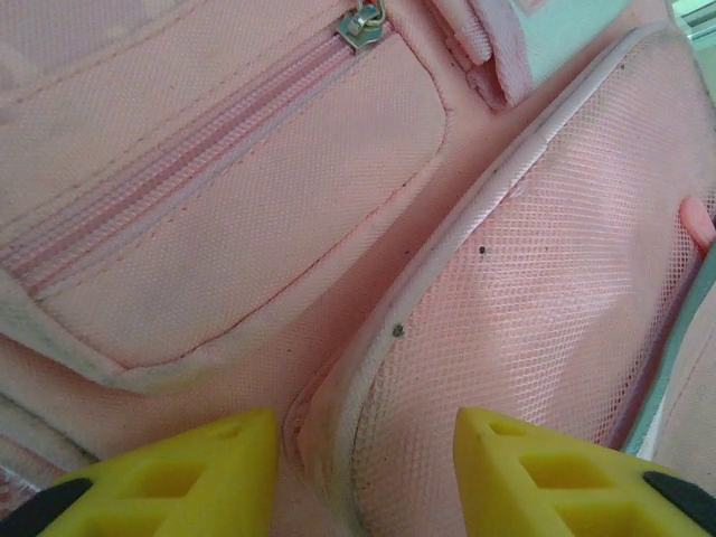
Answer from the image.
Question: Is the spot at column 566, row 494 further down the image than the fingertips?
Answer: Yes.

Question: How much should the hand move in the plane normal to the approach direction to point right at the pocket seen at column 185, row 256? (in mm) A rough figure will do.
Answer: The gripper should go 35 mm left and 37 mm up.

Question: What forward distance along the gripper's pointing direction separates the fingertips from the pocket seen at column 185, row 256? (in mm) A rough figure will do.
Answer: 8 mm from the fingertips.

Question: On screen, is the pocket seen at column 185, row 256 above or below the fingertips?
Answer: In the frame, the pocket seen at column 185, row 256 is above the fingertips.

